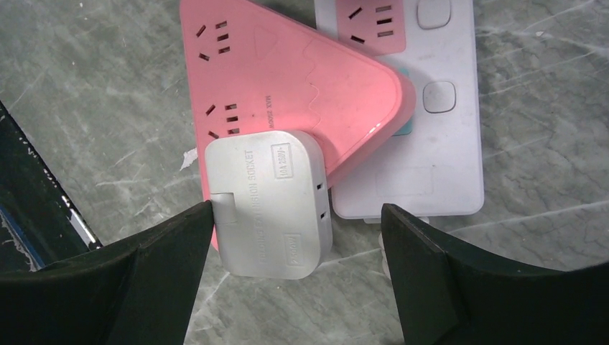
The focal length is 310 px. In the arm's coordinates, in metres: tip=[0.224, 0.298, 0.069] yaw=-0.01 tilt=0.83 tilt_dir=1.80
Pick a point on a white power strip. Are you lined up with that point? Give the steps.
White power strip: at (419, 175)
Where the gripper would land if lowered straight down: (298, 210)
Gap right in the picture ≈ 0.057 m
Gap up in the picture ≈ 0.015 m
Picture right, in the arm's axes = (cos(yaw), sin(yaw)) = (cos(-0.01), sin(-0.01)) = (1.000, -0.010)
Picture up, in the arm's axes = (-sin(yaw), cos(yaw)) = (0.010, 1.000)
Move = gap right · picture right + gap up · picture up = 0.057 · (1.000, -0.010) + 0.015 · (0.010, 1.000) = (0.057, 0.014) m
Target = tip + move = (0.224, 0.298) + (0.057, 0.014) = (0.281, 0.312) m
Length of the move = √(0.057² + 0.014²) = 0.059 m
Lined up (within 0.02 m)? 0.059 ≥ 0.02, so no
